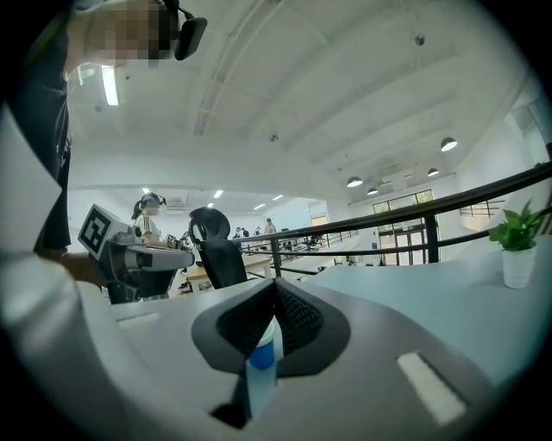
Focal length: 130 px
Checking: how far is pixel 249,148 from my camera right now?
318.4cm

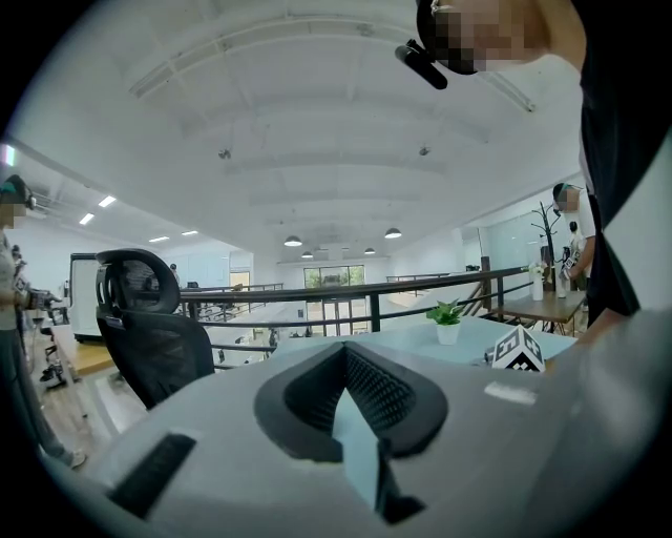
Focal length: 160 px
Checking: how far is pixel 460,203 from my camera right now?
326.7cm

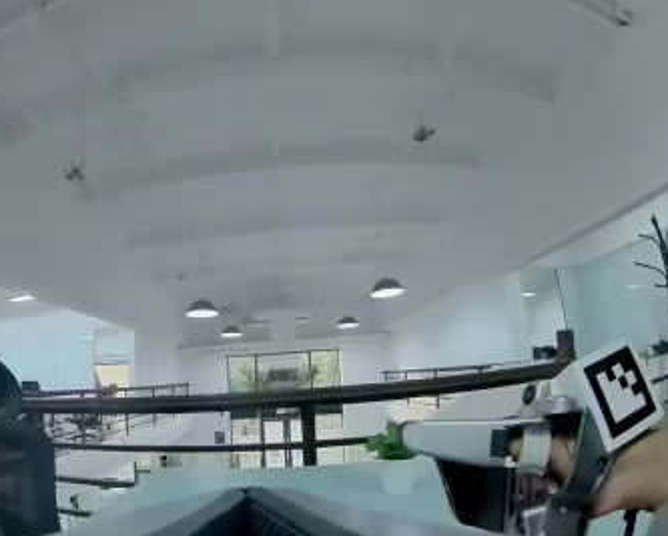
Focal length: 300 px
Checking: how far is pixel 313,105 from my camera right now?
301.2cm

